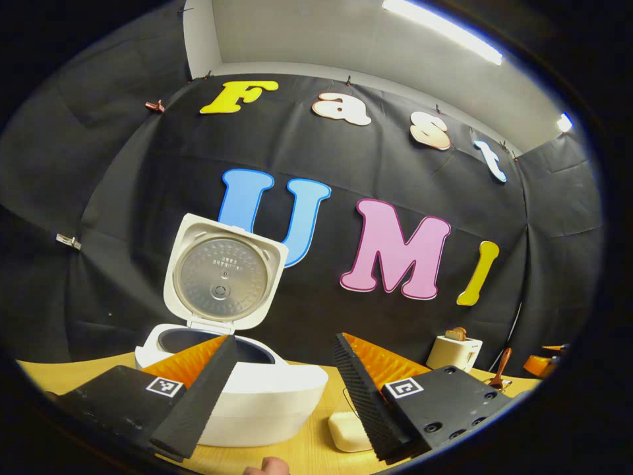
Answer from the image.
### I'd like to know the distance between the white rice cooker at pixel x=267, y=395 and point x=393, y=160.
around 0.785 metres

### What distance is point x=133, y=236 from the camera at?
around 0.513 metres

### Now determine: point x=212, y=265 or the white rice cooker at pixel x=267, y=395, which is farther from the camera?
point x=212, y=265

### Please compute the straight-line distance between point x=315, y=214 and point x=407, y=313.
around 0.466 metres

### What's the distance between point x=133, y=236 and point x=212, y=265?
around 0.427 metres

